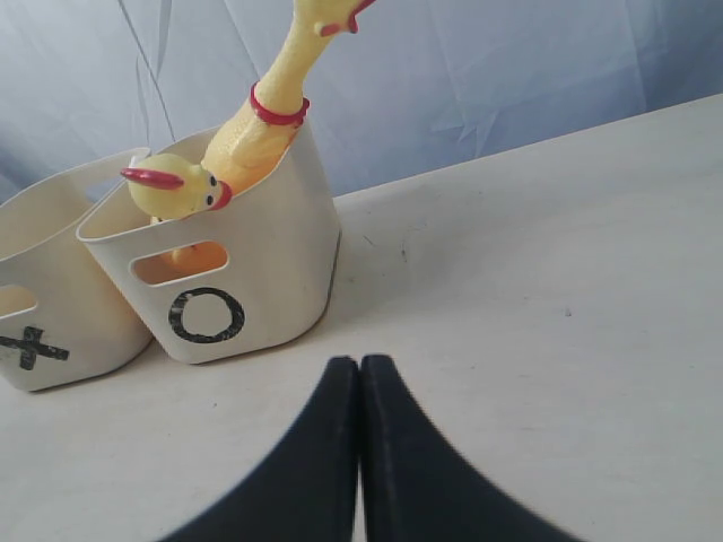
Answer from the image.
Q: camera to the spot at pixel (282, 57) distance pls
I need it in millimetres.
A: 429
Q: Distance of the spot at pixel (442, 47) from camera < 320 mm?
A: No.
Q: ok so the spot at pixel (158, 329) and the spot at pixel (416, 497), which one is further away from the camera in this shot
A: spot at pixel (158, 329)
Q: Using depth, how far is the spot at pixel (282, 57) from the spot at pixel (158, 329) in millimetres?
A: 244
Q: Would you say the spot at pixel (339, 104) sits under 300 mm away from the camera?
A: No.
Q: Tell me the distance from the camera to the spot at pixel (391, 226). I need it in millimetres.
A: 598
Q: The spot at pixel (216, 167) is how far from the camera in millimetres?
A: 490
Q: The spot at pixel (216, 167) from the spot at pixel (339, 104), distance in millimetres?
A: 320
